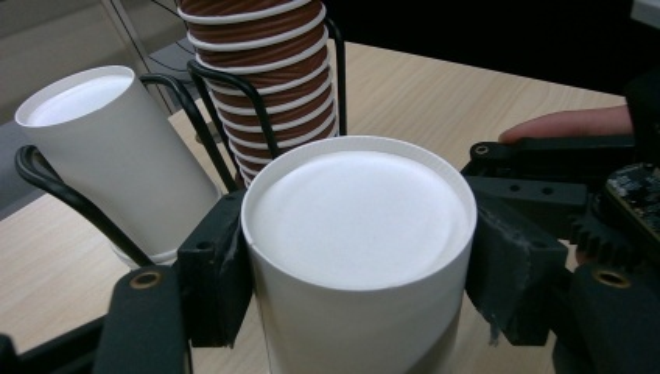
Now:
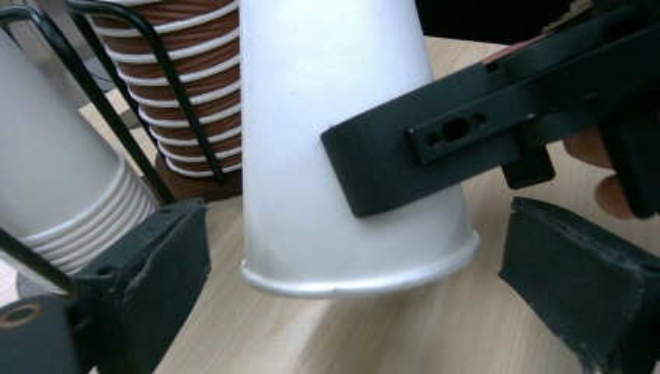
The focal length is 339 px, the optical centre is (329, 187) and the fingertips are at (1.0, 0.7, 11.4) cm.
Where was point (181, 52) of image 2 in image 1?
[275, 107]
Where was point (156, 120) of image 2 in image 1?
[238, 139]
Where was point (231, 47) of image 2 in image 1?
[314, 102]
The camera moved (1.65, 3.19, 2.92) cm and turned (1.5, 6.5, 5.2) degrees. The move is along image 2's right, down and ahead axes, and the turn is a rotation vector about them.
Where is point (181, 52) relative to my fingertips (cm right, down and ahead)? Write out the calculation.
Same point in image 1: (275, 107)
Lens distortion: small
Without the rotation = (275, 107) rotated by (-1.5, -6.5, -5.2) degrees = (228, 121)
Shift in y = 121 - 52 = 69 px
Pixels from centre = 121 - 187 = -66 px
Depth = (focal length * move down - pixels from centre * move ahead) / shift = (339 * 3.19 - (-66) * 2.92) / 69 = (1081.41 - (-192.72)) / 69 = 1274.13 / 69 = 18.5 cm
Right of the camera = (x - centre x) * depth / focal length = (181 - 329) * 18.5 / 339 = -8.1 cm
Down from the camera = (y - centre y) * depth / focal length = (52 - 187) * 18.5 / 339 = -7.4 cm
Offset = (right, down, depth) - fingertips = (-8.1, -7.4, 18.5) - (1.0, 0.7, 11.4) = (-9.1, -8.1, 7.1) cm
Would closing now pinch that exact spot? no
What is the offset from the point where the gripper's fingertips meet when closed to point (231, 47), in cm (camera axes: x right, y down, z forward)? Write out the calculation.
Same point in image 1: (314, 102)
Lens distortion: small
Without the rotation = (314, 102) rotated by (-1.5, -6.5, -5.2) degrees = (268, 114)
Shift in y = 114 - 47 = 67 px
Pixels from centre = 114 - 187 = -73 px
Depth = (focal length * move down - pixels from centre * move ahead) / shift = (339 * 3.19 - (-73) * 2.92) / 67 = (1081.41 - (-213.16)) / 67 = 1294.57 / 67 = 19.3 cm
Right of the camera = (x - centre x) * depth / focal length = (231 - 329) * 19.3 / 339 = -5.6 cm
Down from the camera = (y - centre y) * depth / focal length = (47 - 187) * 19.3 / 339 = -8.0 cm
Offset = (right, down, depth) - fingertips = (-5.6, -8.0, 19.3) - (1.0, 0.7, 11.4) = (-6.6, -8.7, 7.9) cm
Would closing now pinch that exact spot? no
